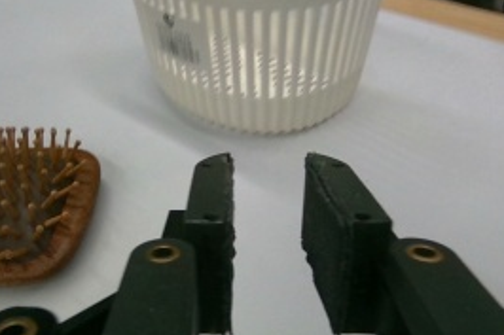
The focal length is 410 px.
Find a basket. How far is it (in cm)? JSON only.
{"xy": [256, 4], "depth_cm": 18.7}
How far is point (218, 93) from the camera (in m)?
0.233
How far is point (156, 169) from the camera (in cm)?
23.6
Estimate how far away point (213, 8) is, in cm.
19.4
